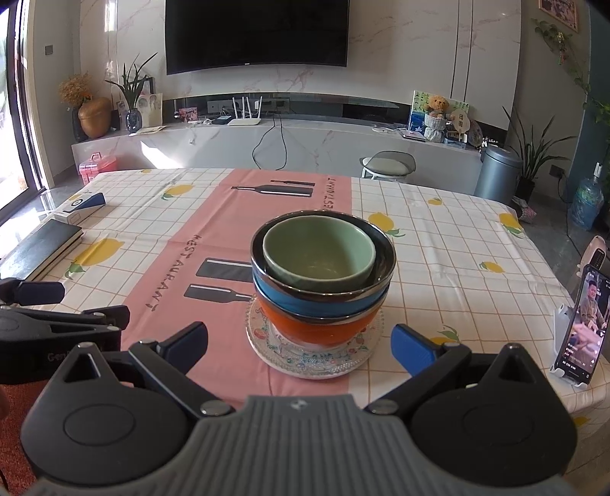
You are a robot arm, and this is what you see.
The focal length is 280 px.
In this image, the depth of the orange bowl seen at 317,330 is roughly 22.6 cm.
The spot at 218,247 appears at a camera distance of 43.1 cm.
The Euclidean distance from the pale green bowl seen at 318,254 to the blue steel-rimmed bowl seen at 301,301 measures 8.6 cm.
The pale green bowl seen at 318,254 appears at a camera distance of 28.6 cm.
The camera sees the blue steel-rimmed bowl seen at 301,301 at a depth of 21.0 cm.
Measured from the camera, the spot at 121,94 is 169.1 cm away.
